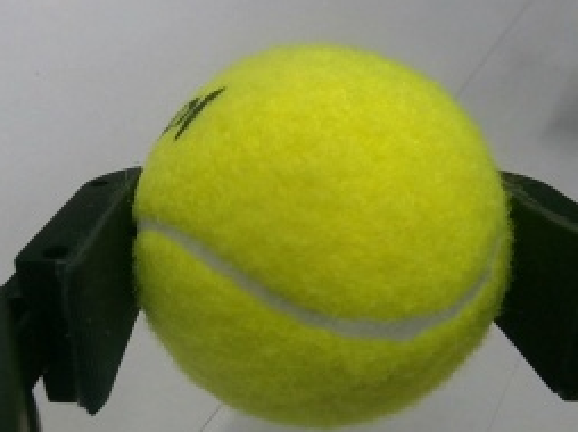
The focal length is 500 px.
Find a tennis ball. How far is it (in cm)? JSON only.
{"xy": [321, 244], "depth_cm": 7.3}
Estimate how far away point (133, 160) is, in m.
0.24
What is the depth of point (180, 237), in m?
0.08
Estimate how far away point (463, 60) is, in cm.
32.3
